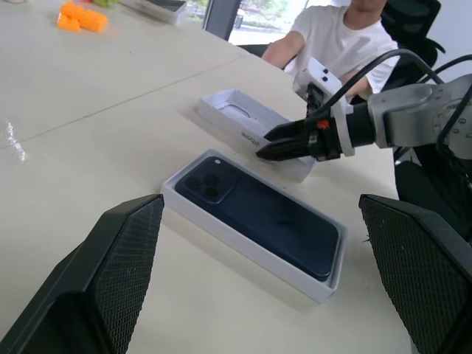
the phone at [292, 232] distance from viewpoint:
10 inches
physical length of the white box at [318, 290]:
7 inches
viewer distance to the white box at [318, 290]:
9 inches
